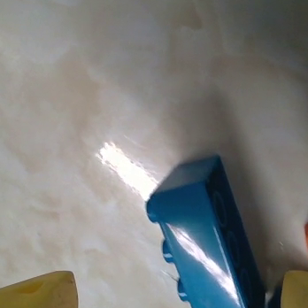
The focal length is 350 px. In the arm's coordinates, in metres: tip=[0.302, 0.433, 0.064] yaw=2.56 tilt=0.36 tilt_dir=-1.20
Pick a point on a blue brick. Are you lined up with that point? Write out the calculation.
Blue brick: pixel (207, 264)
Where the gripper would land: (197, 251)
Offset right in the picture ≈ 0.004 m
Offset up in the picture ≈ -0.004 m
Picture right, in the arm's axes = (cos(yaw), sin(yaw)) = (cos(2.56), sin(2.56)) = (-0.836, 0.549)
Picture up, in the arm's axes = (-sin(yaw), cos(yaw)) = (-0.549, -0.836)
Move = offset right × picture right + offset up × picture up = 0.004 × (-0.836, 0.549) + (-0.004) × (-0.549, -0.836) = (-0.001, 0.006) m
Goal = tip + move = (0.302, 0.433) + (-0.001, 0.006) = (0.301, 0.439) m
Distance to move = √((-0.001)² + 0.006²) = 0.006 m
Lined up (within 0.02 m)? 0.006 < 0.02, so yes
